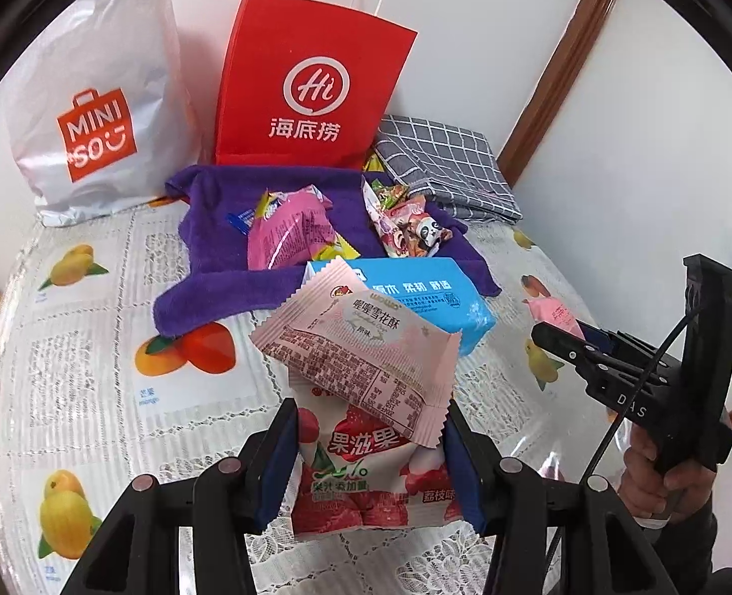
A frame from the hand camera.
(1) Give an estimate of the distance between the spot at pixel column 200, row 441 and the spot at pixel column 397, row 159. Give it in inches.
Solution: around 18 inches
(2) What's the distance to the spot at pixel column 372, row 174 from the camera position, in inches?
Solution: around 18 inches
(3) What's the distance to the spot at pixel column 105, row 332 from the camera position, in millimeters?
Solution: around 187 millimeters
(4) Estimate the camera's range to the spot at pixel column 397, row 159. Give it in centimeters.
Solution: around 45 centimeters
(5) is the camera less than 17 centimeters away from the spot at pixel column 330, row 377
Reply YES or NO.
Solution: YES
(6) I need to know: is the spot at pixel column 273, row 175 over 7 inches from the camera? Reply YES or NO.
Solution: YES
